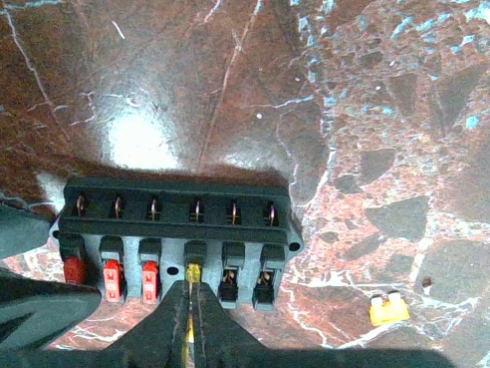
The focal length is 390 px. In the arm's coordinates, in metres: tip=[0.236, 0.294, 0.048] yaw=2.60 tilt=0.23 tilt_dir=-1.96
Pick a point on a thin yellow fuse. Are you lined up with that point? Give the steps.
Thin yellow fuse: pixel (391, 311)
Where the gripper would land: (180, 268)
Error right in the picture ≈ 0.108 m
Error up in the picture ≈ -0.051 m
Picture right, in the arm's axes = (cos(yaw), sin(yaw)) = (cos(2.60), sin(2.60)) = (-0.857, 0.516)
Picture up, in the arm's axes = (-sin(yaw), cos(yaw)) = (-0.516, -0.857)
Move = error right · picture right + error up · picture up = 0.108 · (-0.857, 0.516) + (-0.051) · (-0.516, -0.857) = (-0.066, 0.099) m
Target = tip + move = (0.236, 0.294) + (-0.066, 0.099) = (0.170, 0.393) m
Distance to move = √((-0.066)² + 0.099²) = 0.119 m
Lined up (within 0.02 m)? 0.119 ≥ 0.02, so no
